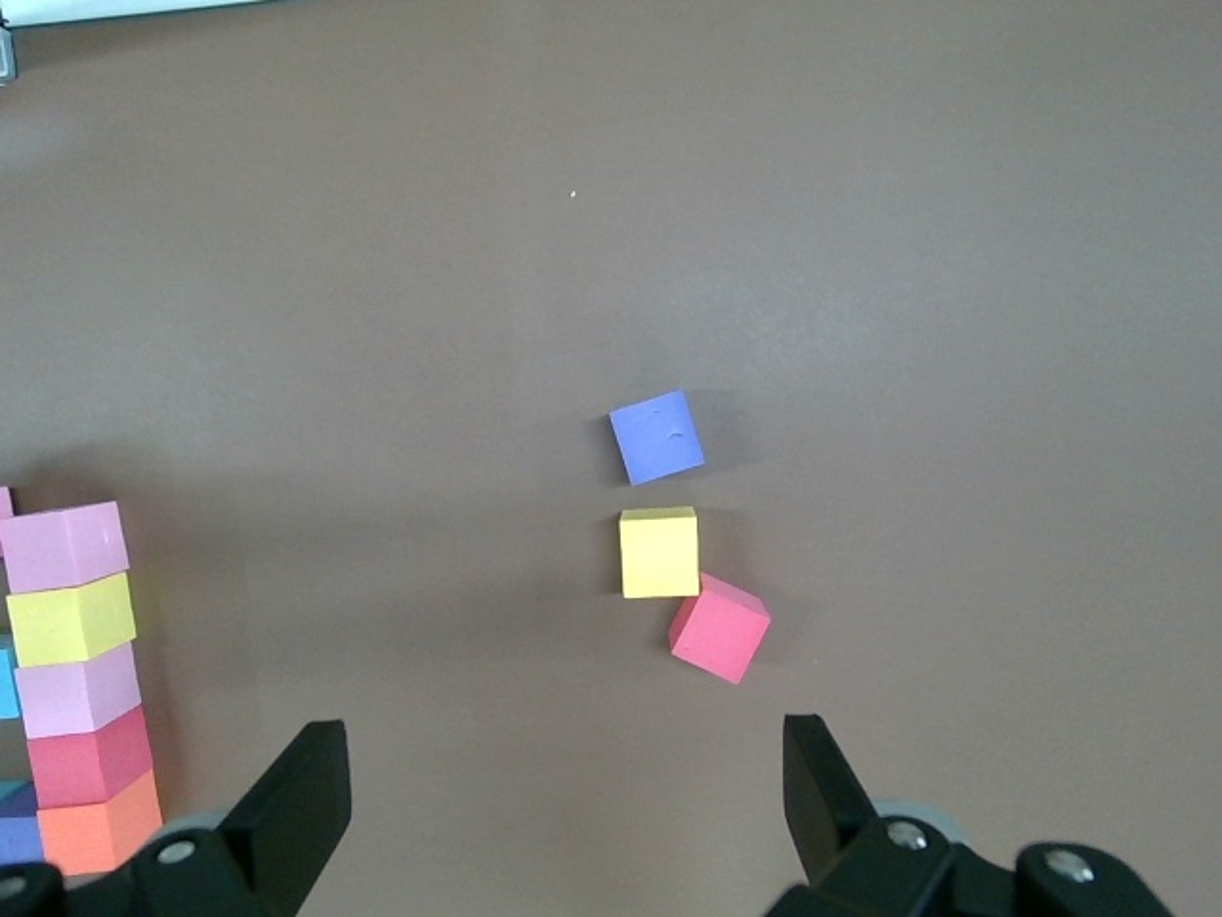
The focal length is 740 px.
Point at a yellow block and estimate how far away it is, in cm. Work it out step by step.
Pixel: (659, 545)
Endpoints: (621, 554), (697, 550)
Apparent size = √((697 − 621)² + (554 − 550)²) = 76 px
Real size ≈ 5.9 cm
Distance from the camera = focal length × real size / apparent size = 740 × 5.9 / 76 = 57.4 cm
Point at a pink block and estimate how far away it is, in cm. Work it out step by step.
Pixel: (718, 629)
Endpoints: (700, 668), (737, 588)
Apparent size = √((737 − 700)² + (668 − 588)²) = 88 px
Real size ≈ 7.0 cm
Distance from the camera = focal length × real size / apparent size = 740 × 7.0 / 88 = 58.9 cm
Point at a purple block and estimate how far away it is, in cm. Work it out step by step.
Pixel: (69, 698)
Endpoints: (72, 663), (88, 730)
Apparent size = √((88 − 72)² + (730 − 663)²) = 69 px
Real size ≈ 5.8 cm
Distance from the camera = focal length × real size / apparent size = 740 × 5.8 / 69 = 62.2 cm
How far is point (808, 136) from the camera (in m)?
0.595
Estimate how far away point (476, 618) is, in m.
0.648
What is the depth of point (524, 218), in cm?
61.4
